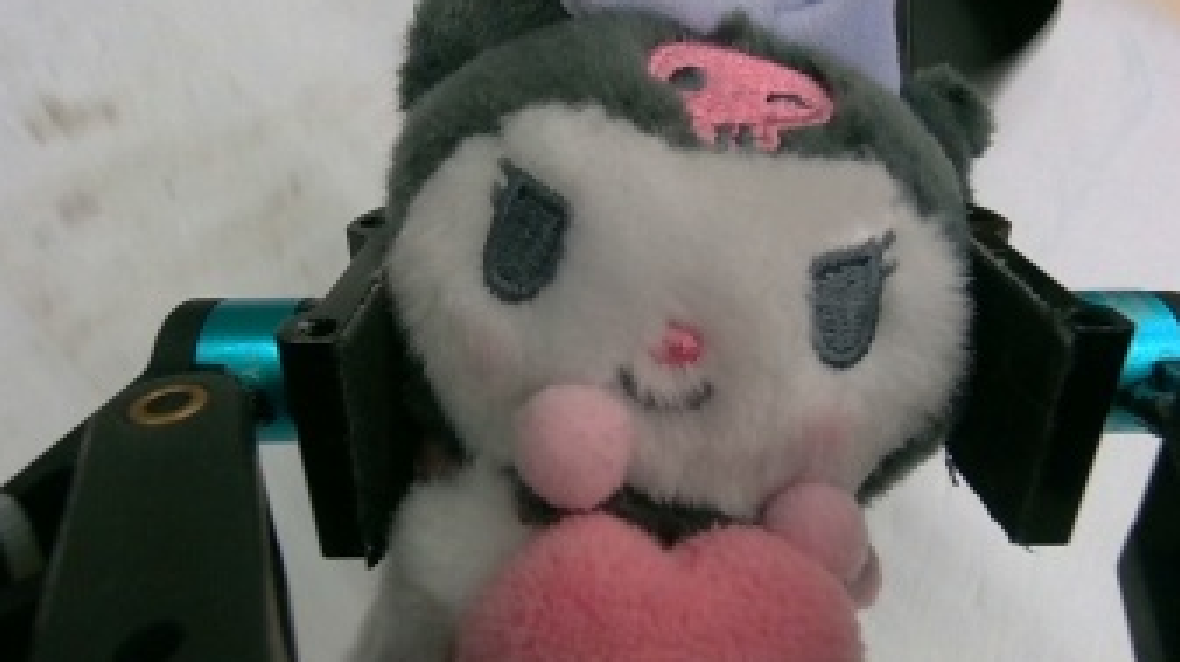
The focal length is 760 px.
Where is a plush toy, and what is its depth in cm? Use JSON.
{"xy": [677, 190], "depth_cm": 7.6}
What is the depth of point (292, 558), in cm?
15.4
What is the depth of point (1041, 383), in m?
0.081
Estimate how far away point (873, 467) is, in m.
0.082
